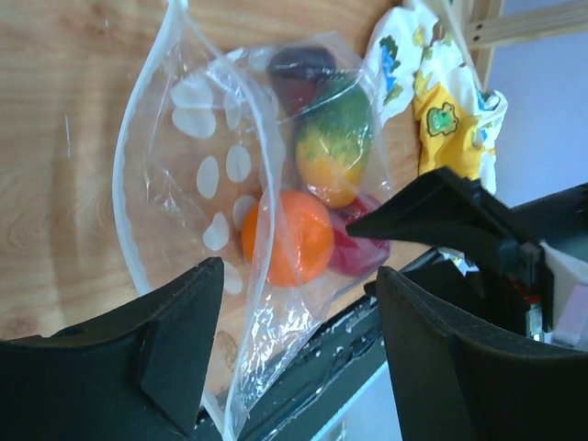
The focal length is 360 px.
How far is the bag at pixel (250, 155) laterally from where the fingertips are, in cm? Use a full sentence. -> The lateral offset of the bag at pixel (250, 155) from the gripper fingertips is 4.3 centimeters left.
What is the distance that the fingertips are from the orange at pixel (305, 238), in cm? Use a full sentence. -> The orange at pixel (305, 238) lies roughly 12.2 centimeters from the fingertips.
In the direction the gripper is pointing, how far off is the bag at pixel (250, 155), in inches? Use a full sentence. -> In the pointing direction, the distance still to close between the jaws and the bag at pixel (250, 155) is 5.8 inches.
